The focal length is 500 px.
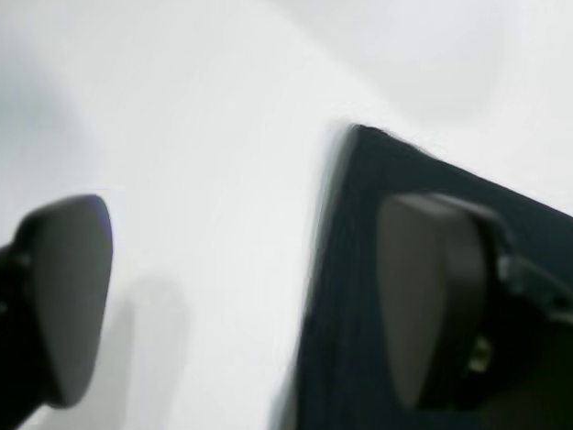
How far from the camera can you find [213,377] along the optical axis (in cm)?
19.4

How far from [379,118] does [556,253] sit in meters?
0.115

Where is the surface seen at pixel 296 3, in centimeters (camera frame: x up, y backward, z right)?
(10.6, -25.4, 0.4)

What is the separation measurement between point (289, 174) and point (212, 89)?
5.2 cm

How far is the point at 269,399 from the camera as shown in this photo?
199 millimetres

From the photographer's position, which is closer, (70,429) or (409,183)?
(70,429)

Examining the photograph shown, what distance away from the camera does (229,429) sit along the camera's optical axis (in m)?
0.191

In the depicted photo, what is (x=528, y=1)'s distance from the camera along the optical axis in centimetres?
30.7

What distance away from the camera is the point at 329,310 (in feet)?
0.707

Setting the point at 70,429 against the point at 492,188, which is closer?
the point at 70,429

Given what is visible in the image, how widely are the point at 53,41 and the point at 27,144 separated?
48 millimetres

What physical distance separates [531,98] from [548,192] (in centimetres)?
5.5

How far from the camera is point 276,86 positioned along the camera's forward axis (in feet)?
0.785

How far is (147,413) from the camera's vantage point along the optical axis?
18.3cm

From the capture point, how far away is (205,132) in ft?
0.724

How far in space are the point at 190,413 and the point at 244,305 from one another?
0.047m

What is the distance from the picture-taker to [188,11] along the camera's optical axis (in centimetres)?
23.4

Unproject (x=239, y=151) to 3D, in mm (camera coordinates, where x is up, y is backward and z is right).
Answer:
(28, -224, -21)

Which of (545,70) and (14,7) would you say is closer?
(14,7)

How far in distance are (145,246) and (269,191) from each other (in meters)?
0.060

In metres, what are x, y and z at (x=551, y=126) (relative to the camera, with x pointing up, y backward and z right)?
(0.048, -0.288, 0.146)
